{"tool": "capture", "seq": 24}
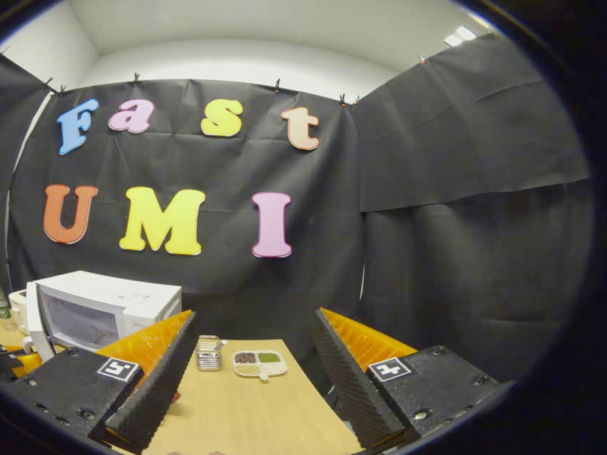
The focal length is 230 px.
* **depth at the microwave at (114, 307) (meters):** 0.35
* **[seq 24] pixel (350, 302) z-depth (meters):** 1.01
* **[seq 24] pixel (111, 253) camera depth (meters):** 0.65
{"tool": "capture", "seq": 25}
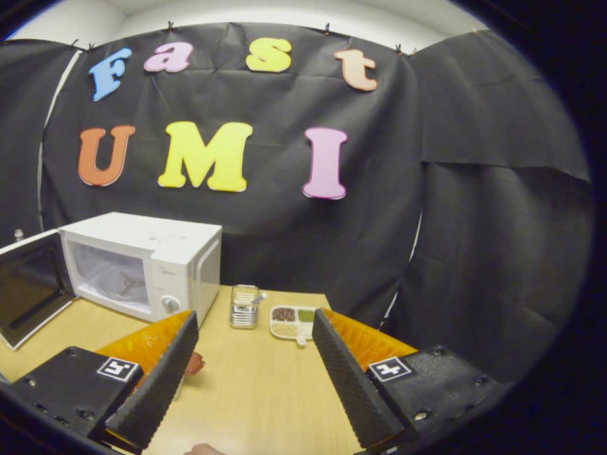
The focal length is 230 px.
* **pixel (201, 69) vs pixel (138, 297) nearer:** pixel (138, 297)
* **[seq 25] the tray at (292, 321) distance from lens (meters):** 0.59
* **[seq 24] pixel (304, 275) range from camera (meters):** 0.96
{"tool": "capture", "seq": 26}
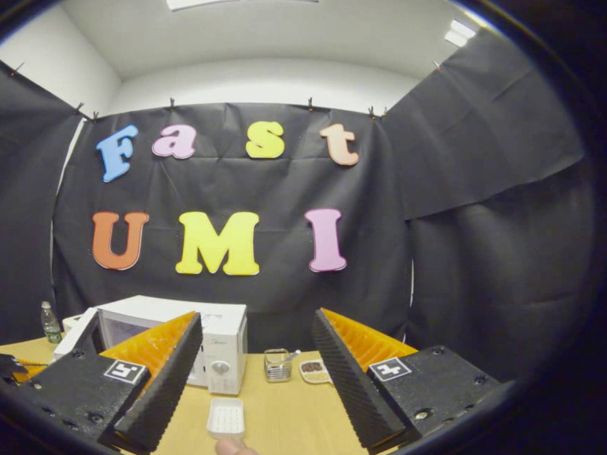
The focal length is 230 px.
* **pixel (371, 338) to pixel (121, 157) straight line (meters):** 1.26
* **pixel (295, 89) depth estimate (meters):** 1.53
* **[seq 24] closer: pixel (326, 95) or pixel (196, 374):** pixel (196, 374)
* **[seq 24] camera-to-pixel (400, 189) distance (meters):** 0.88
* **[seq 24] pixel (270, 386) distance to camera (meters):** 0.46
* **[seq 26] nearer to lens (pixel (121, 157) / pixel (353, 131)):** pixel (121, 157)
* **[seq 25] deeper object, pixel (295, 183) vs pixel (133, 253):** pixel (295, 183)
